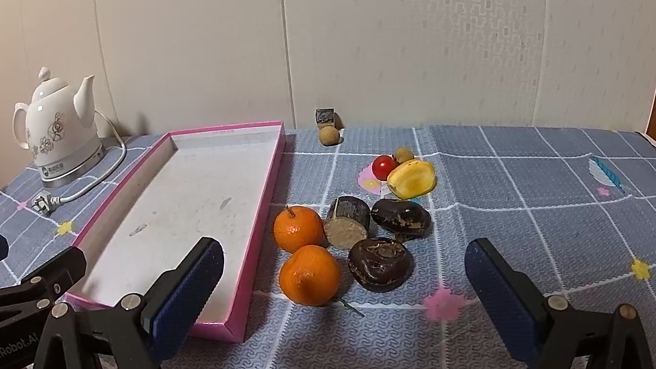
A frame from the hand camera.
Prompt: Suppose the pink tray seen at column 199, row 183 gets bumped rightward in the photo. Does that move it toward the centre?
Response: Yes

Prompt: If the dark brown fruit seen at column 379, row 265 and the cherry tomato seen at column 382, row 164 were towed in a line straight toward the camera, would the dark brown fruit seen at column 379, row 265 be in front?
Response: Yes

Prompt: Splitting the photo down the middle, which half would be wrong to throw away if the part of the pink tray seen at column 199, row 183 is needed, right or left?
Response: Left

